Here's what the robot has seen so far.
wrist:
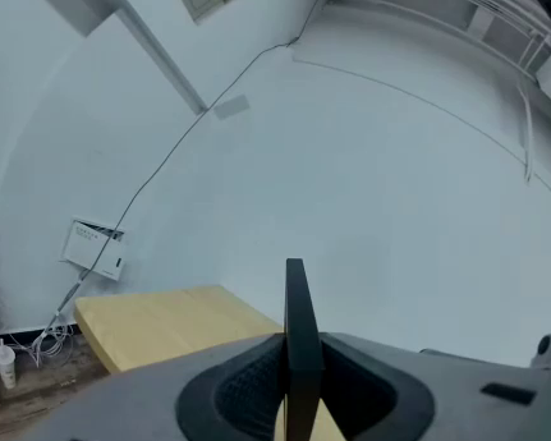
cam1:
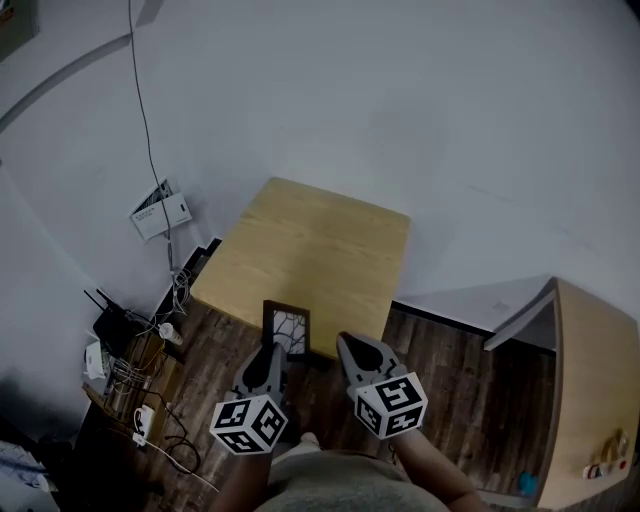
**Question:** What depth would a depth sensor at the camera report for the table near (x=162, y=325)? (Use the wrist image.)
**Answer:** Measured from the camera, the table near (x=162, y=325) is 387 mm away.

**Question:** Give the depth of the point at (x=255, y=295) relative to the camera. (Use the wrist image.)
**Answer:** The depth of the point at (x=255, y=295) is 788 mm.

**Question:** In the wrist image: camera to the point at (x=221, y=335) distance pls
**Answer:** The range from the camera to the point at (x=221, y=335) is 472 mm.

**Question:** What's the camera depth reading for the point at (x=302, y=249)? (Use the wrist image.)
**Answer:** The camera is separated from the point at (x=302, y=249) by 791 mm.

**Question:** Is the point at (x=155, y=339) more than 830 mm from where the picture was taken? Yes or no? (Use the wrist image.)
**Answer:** No

